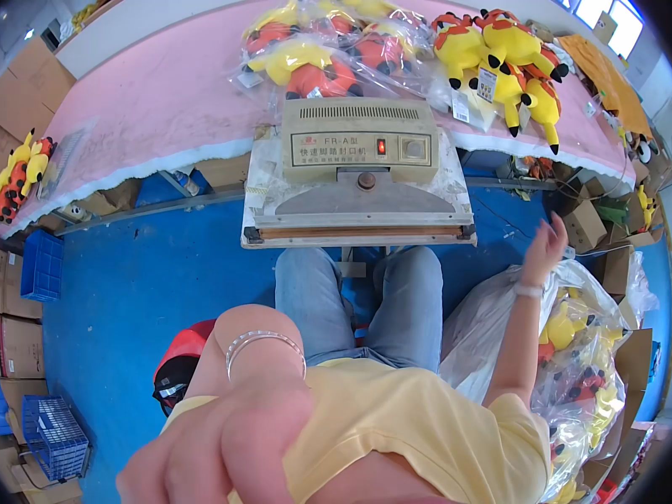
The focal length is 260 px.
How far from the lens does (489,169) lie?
50.23 inches

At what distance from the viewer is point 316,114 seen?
0.449 meters

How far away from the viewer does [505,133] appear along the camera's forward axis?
56.7 cm

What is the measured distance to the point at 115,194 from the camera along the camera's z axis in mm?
988

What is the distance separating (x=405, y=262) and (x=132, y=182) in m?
1.492

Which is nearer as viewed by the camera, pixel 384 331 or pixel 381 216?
pixel 381 216

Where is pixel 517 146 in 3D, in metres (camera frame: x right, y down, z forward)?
(0.553, -0.311, 0.585)

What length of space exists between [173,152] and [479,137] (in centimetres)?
85.2

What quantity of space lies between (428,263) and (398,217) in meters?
0.259

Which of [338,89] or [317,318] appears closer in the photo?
[338,89]

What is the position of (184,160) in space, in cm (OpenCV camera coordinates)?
(-41.7, -25.7, 59.4)

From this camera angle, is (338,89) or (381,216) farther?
(338,89)

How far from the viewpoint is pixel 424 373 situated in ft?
0.967

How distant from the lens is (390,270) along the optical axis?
0.711 metres

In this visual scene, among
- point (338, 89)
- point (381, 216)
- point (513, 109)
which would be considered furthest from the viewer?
point (513, 109)

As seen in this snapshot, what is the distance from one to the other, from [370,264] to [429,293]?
0.535 m

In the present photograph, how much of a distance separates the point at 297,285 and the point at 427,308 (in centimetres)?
31.4

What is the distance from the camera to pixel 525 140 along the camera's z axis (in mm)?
553

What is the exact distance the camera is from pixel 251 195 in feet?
1.683

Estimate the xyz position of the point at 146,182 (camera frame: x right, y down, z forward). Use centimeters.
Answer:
(-111.6, -41.6, 118.8)

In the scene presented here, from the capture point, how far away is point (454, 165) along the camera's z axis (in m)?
0.531

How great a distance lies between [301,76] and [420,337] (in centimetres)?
64.9

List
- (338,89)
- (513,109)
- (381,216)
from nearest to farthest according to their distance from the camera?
(381,216), (338,89), (513,109)
